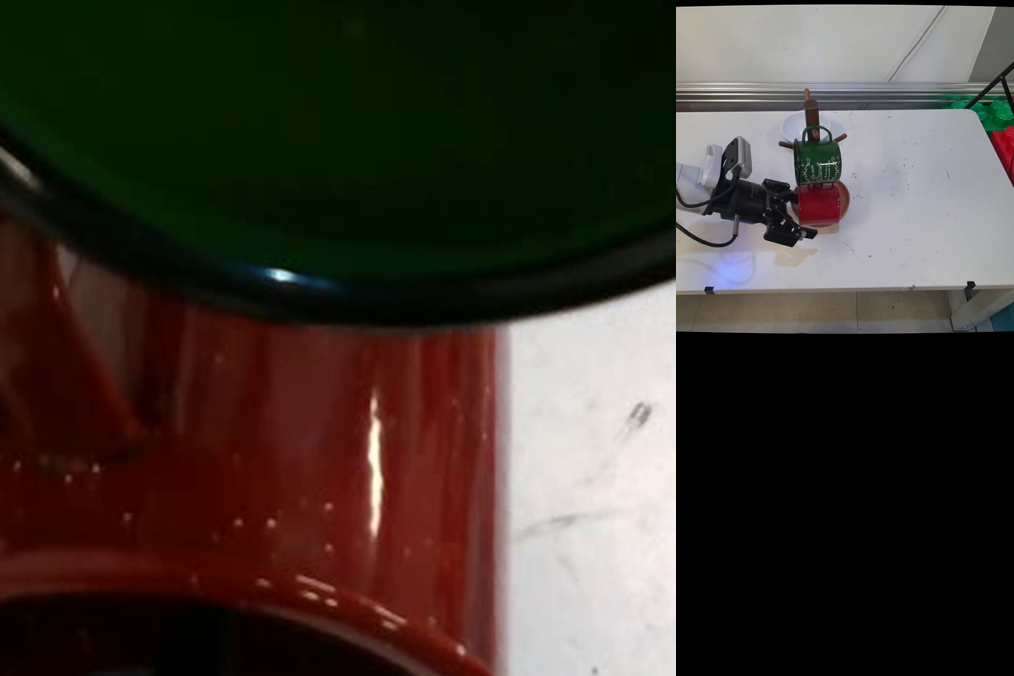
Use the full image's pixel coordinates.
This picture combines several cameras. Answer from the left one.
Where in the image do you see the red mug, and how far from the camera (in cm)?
(238, 498), 16.9 cm

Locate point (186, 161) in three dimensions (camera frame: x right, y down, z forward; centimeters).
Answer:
(-1.2, -1.4, 11.0)

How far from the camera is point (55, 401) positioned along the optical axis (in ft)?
0.557

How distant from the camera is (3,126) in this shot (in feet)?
0.333

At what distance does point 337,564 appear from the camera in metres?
0.165

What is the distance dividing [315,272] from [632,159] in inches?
1.05

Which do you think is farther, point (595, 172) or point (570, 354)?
point (570, 354)

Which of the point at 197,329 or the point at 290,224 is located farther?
the point at 197,329

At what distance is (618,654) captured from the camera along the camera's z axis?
0.310 m

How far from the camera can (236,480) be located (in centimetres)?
17.1

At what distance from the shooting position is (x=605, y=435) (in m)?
0.347

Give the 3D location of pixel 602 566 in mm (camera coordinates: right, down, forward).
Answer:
(62, 54, 324)

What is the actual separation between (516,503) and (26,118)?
0.244 m

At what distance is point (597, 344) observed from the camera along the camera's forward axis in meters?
0.365

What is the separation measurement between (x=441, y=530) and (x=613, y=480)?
16.6 centimetres

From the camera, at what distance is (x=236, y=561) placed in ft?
0.527

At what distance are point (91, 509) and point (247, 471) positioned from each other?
0.066 feet
